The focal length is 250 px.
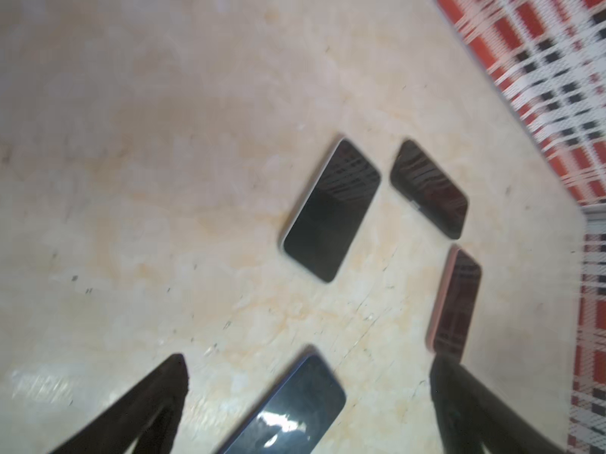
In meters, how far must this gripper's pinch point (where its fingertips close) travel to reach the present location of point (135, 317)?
0.17

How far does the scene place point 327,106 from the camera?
0.30 metres

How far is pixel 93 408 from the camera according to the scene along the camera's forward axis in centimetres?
18.6

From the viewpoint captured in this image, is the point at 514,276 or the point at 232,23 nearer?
the point at 232,23

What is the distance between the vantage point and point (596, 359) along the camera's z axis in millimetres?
582

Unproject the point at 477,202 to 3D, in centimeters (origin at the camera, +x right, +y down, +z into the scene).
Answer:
(29.7, -3.9, 42.7)

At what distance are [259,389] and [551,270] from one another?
653mm

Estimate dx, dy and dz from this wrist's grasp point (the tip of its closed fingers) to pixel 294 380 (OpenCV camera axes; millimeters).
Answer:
(-9, 89, 154)

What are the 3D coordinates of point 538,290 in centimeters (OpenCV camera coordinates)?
(47.4, 12.0, 50.6)

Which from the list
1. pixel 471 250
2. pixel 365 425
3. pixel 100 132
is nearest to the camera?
pixel 100 132

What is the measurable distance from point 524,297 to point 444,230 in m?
0.27

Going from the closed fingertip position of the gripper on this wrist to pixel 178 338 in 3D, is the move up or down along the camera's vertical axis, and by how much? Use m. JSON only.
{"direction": "down", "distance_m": 0.036}

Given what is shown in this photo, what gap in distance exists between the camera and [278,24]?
0.27m

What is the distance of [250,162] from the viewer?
9.86 inches

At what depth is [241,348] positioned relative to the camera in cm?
23.6

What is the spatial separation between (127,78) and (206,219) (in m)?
0.12

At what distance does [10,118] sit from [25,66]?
0.119 feet

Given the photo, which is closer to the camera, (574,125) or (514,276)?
(514,276)

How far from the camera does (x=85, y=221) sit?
0.625ft

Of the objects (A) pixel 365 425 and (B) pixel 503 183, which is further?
(B) pixel 503 183

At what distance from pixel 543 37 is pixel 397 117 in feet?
1.14

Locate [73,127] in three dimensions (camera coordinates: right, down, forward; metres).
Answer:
(-0.168, -0.068, 0.191)

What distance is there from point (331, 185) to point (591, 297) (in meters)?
0.81

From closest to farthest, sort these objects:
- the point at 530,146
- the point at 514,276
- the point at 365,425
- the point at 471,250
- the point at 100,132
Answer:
the point at 100,132 → the point at 365,425 → the point at 471,250 → the point at 514,276 → the point at 530,146

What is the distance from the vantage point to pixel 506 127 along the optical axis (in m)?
0.49

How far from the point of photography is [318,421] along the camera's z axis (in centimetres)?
25.8

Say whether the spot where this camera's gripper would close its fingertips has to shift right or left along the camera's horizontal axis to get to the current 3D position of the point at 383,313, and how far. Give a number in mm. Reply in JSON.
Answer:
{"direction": "right", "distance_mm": 99}
